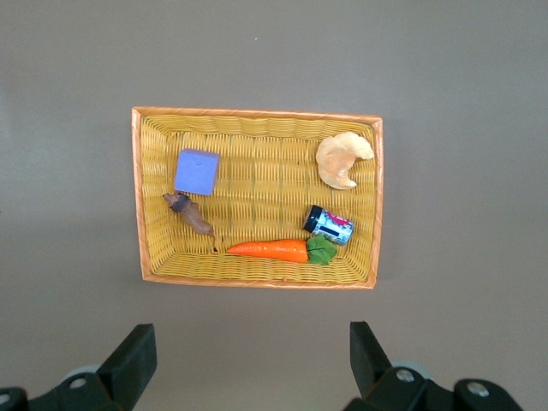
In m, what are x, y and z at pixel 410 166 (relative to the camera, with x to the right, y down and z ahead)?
(0.240, -0.072, 0.589)

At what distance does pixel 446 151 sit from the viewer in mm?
586

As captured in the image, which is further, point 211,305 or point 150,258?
point 211,305

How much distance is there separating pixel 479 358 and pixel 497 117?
1.498ft

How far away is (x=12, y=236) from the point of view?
1.970 feet

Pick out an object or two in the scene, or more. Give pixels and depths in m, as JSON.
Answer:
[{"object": "yellow basket", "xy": [258, 163], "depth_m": 0.582}]

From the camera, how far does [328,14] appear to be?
55.4 cm

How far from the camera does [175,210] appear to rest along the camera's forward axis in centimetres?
53.3

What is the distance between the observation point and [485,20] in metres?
0.56

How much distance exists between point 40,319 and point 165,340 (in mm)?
239

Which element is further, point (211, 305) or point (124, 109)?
point (211, 305)

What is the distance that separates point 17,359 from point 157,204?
16.66 inches

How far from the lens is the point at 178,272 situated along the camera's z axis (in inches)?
22.05

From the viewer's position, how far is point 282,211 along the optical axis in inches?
23.42

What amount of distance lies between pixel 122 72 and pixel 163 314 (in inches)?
17.36

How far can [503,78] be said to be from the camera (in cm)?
56.9

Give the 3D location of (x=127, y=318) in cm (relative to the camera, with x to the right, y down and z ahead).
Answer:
(-28.1, 21.0, 62.2)

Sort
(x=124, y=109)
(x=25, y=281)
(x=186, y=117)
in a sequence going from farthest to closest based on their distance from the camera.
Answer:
1. (x=25, y=281)
2. (x=124, y=109)
3. (x=186, y=117)
